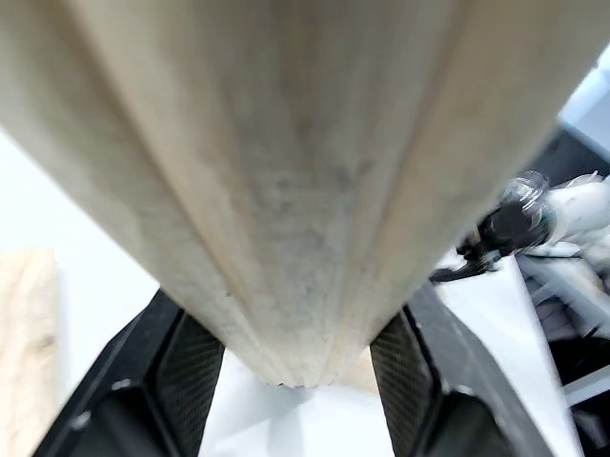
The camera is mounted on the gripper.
[request] Tell me if pixel <163, 215> is nearer to the camera than 6 cm.
[reply] Yep
[request] Is pixel <287, 77> less than 1 cm from the camera?
[reply] Nope
[request] What is the depth value of pixel <207, 68>? A rough figure will do. Tell me briefly.
[reply] Along the camera's viewing axis, pixel <207, 68> is 3 cm out.
[request] How far does the camera sit from pixel <570, 46>? A rough figure will do. Tell me briefly.
[reply] Pixel <570, 46> appears at a camera distance of 3 cm.
